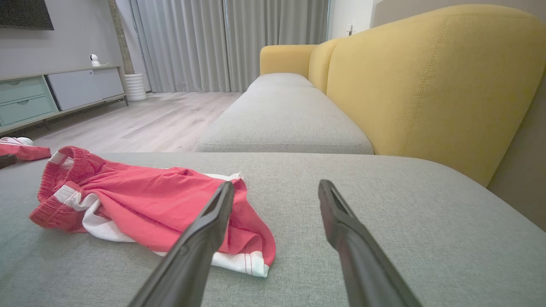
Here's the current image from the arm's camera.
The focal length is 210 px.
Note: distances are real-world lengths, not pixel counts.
**If I drew a straight line from the spot at pixel column 146, row 217 to the spot at pixel column 162, row 141, how long would it be?**
Straight line: 1513 mm.

**If I drew a straight line from the spot at pixel column 439, row 115 to the spot at pixel column 193, row 49, how long would it be?**
Straight line: 3798 mm.

**If I drew a straight line from the spot at pixel column 426, row 172 to the spot at pixel column 506, row 104, how long would it be?**
Straight line: 315 mm.

